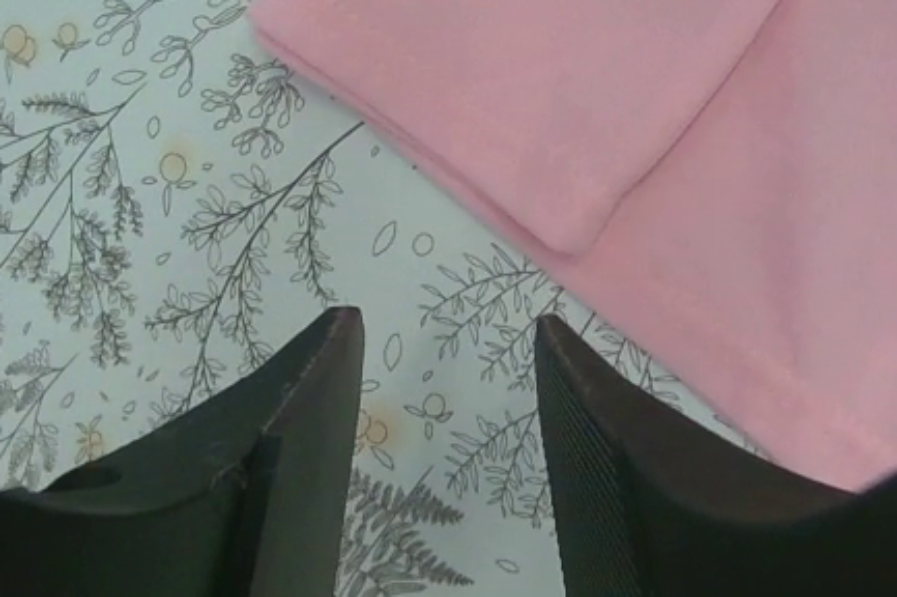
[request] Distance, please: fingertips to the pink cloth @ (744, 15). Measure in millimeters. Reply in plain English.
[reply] Estimated at 111 millimetres.
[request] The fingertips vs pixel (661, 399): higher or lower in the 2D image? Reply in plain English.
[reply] In the 2D image, the fingertips appear higher than pixel (661, 399).
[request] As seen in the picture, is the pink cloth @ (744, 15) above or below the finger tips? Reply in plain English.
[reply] The pink cloth @ (744, 15) appears above the finger tips in the picture.
